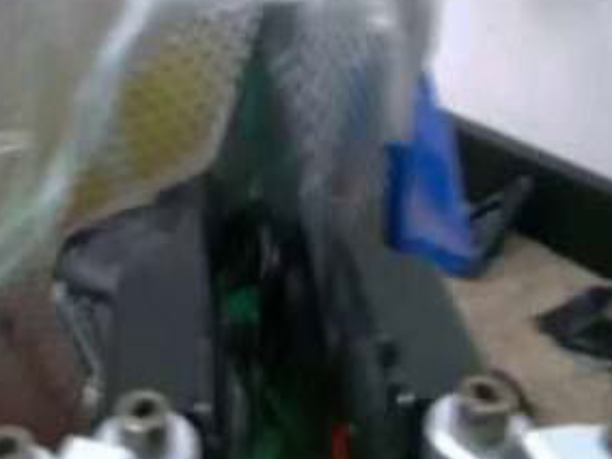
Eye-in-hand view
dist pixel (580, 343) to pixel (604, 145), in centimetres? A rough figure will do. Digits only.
10

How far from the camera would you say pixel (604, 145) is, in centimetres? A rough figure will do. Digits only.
48

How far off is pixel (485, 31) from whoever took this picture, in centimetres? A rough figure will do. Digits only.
52

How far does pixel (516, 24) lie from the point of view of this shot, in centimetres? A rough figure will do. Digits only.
50

